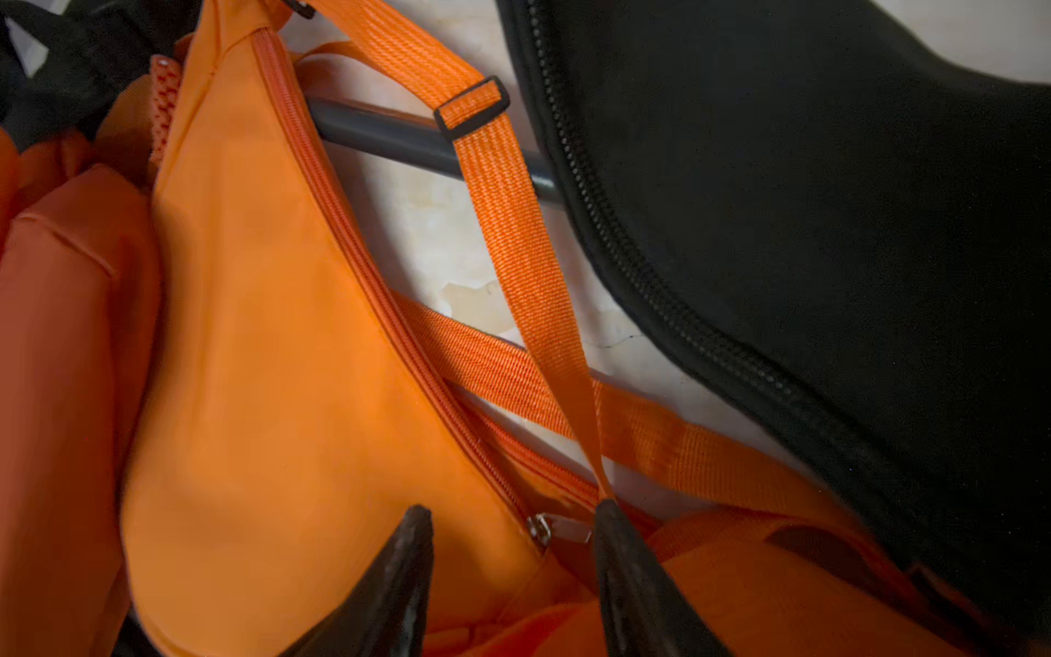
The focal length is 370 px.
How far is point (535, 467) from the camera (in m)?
0.150
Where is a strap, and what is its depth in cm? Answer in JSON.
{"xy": [388, 42], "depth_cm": 17.9}
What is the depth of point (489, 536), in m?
0.140
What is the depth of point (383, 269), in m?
0.193
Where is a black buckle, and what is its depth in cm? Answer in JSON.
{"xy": [498, 108], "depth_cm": 15.0}
